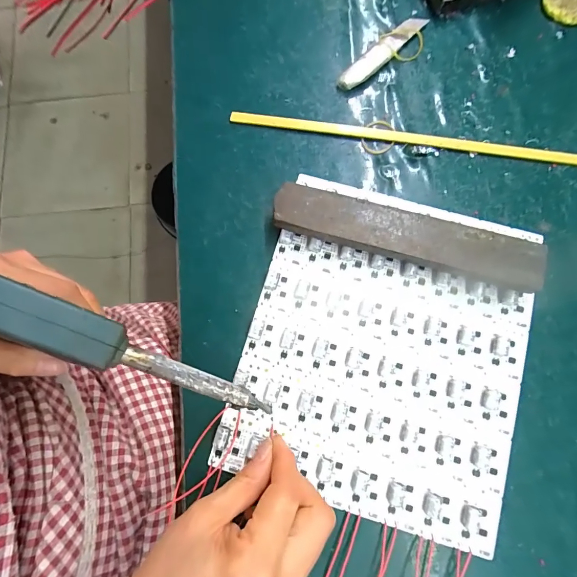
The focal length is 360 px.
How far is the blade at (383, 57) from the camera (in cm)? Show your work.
Endpoints: (342, 89), (420, 18)
True size: about 9.6 cm
Apparent size = sqrt((420 - 342)^2 + (89 - 18)^2) = 105 px
Depth = focal length * true size / apparent size = 360 * 9.6 / 105 = 32.9 cm
